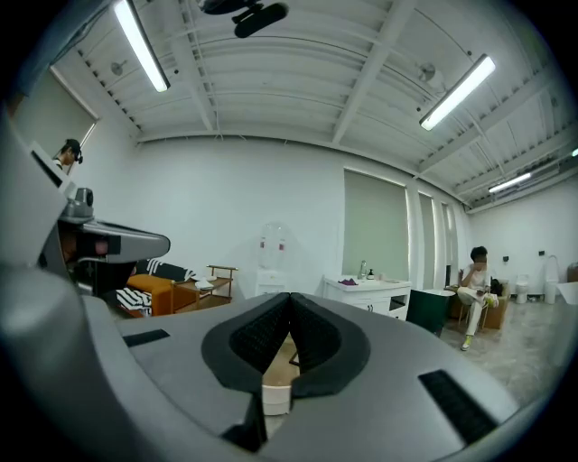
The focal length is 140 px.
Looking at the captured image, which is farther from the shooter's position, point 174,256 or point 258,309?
point 174,256

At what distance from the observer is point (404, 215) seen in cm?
218.5

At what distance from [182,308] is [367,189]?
9.701 feet

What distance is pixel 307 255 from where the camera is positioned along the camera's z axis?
170.5cm

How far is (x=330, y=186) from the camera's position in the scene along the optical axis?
197.0 cm

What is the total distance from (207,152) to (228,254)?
1650 millimetres

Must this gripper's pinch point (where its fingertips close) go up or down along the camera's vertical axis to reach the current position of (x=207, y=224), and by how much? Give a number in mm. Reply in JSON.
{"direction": "up", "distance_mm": 110}

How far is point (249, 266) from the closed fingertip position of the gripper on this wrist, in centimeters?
162.0

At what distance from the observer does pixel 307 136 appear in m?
1.877

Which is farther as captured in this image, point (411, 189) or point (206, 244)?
point (411, 189)

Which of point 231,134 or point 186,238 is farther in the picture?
point 231,134

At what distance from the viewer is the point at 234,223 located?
1677 mm

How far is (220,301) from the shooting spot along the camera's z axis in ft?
4.236

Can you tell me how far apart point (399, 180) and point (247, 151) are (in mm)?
2871

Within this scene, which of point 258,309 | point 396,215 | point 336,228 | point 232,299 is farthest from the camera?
point 396,215

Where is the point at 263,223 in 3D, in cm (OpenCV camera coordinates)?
(-35.1, -6.7, 172.3)

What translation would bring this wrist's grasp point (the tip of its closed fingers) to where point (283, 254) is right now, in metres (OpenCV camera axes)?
(-0.071, 0.203, 1.259)

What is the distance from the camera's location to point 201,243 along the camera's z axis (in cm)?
158.2

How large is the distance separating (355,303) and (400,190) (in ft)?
8.043

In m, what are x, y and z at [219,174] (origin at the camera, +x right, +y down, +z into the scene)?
(-1.022, -0.779, 1.780)

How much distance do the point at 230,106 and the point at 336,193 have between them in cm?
203.9

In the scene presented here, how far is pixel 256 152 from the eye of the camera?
6.303ft

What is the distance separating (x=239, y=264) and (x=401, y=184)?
125.37 inches

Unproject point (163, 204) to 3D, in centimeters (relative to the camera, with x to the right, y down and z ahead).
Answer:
(-187.7, -35.9, 159.1)

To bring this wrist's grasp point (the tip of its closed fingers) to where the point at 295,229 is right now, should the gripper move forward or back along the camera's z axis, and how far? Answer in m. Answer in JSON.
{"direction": "forward", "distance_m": 1.652}

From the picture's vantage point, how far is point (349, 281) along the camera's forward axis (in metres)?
1.262

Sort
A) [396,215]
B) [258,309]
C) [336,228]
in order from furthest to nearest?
[396,215] > [336,228] > [258,309]
